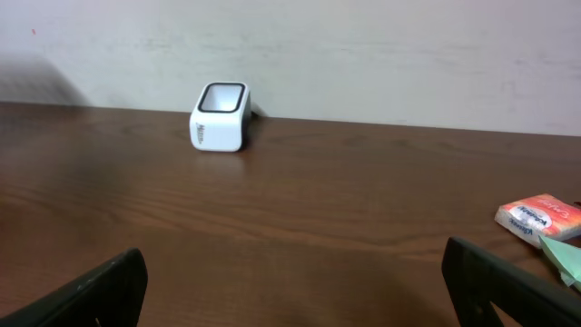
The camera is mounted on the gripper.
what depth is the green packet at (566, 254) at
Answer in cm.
about 29.3 centimetres

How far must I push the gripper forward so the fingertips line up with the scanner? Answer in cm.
about 39.7 centimetres

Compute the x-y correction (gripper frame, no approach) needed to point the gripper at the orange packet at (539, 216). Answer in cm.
right by 28.6 centimetres and down by 12.4 centimetres

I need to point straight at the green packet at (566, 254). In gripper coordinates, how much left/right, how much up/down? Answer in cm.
right by 27.9 centimetres and down by 13.5 centimetres

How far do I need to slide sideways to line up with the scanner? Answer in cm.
left by 11.4 centimetres

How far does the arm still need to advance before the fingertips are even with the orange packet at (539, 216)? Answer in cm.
about 20.8 centimetres

